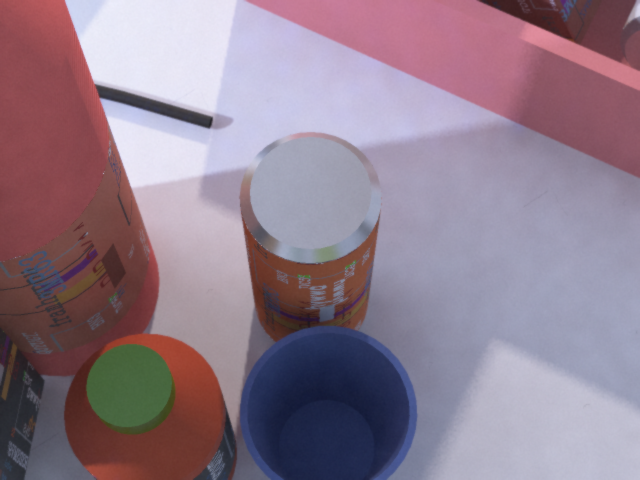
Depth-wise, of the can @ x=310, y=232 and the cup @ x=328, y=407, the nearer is the can.
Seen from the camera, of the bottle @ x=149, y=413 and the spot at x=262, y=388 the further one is the spot at x=262, y=388.
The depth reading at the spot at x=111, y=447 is 17.8 in.
